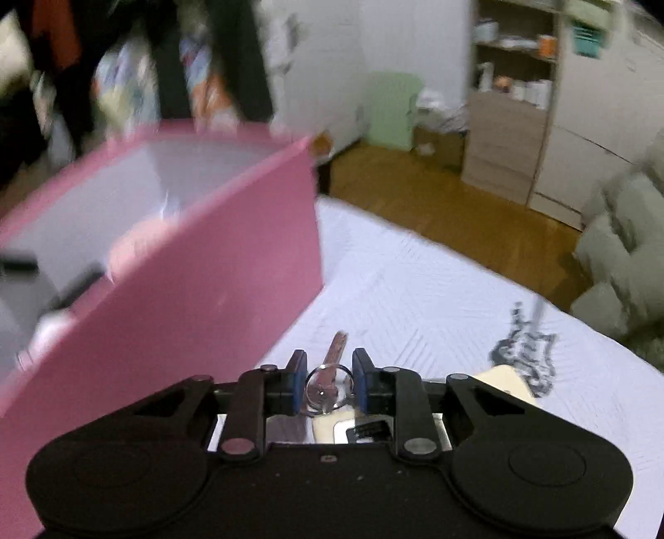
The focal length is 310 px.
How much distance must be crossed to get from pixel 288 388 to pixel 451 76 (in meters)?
2.149

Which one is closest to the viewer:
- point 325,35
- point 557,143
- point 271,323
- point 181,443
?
point 181,443

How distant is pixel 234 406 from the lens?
73 millimetres

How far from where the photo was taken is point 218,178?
206mm

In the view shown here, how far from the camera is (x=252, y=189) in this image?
12.5 centimetres

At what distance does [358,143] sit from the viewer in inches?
84.82

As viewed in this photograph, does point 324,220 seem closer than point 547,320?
No

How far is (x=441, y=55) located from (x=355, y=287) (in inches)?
80.55

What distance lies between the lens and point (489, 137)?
1.401 m

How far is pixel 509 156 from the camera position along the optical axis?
1393 mm

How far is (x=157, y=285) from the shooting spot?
10.1 cm

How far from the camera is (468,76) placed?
1.459 m

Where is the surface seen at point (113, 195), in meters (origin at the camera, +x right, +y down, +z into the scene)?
(-0.197, -0.086, 0.227)

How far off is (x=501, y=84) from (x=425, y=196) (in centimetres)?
83.2

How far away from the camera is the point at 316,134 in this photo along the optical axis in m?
1.382

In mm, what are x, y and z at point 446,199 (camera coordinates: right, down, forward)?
(657, -483, 1560)

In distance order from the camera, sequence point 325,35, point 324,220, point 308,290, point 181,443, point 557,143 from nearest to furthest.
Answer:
point 181,443 < point 308,290 < point 324,220 < point 557,143 < point 325,35

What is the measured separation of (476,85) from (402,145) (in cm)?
80.0

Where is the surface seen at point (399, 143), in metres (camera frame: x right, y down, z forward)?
(0.533, -1.061, 2.054)

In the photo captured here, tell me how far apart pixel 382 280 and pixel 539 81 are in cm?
175.8

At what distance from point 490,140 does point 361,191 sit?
0.814 m

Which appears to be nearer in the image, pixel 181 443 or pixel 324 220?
pixel 181 443

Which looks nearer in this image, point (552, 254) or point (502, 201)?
point (552, 254)
